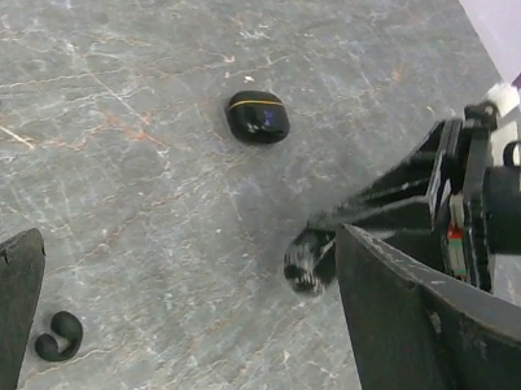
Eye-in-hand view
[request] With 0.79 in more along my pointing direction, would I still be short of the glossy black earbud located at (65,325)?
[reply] Yes.
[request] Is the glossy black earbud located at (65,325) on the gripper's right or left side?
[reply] left
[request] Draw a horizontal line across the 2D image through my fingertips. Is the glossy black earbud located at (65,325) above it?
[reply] No.
